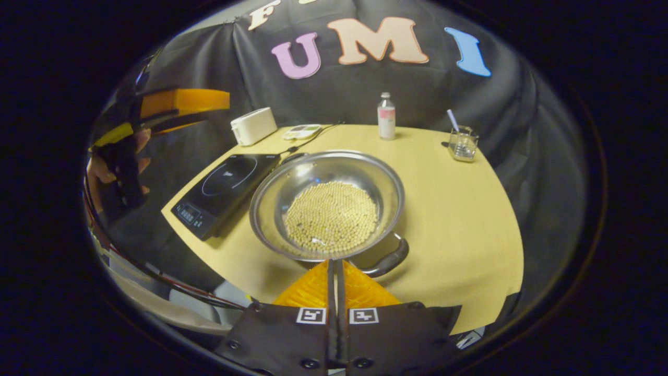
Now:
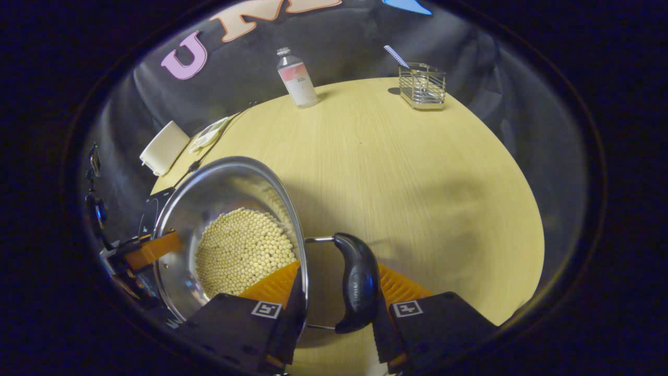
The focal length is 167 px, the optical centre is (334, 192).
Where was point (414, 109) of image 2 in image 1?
[454, 159]
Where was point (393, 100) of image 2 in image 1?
[442, 150]
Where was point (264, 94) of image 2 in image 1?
[352, 118]
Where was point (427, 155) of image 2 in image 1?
[452, 185]
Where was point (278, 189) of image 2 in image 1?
[390, 173]
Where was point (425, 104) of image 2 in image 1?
[461, 156]
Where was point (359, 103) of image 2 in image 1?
[421, 147]
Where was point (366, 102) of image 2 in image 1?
[425, 147]
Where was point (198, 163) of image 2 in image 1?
[296, 148]
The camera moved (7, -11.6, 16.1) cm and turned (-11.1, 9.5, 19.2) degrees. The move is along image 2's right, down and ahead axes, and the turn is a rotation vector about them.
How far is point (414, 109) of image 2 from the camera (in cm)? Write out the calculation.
Same point in image 1: (454, 159)
Lens distortion: too large to triangulate
Depth ≈ 27.5 cm
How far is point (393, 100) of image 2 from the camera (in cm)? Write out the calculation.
Same point in image 1: (442, 150)
Lens distortion: too large to triangulate
Depth ≈ 30.6 cm
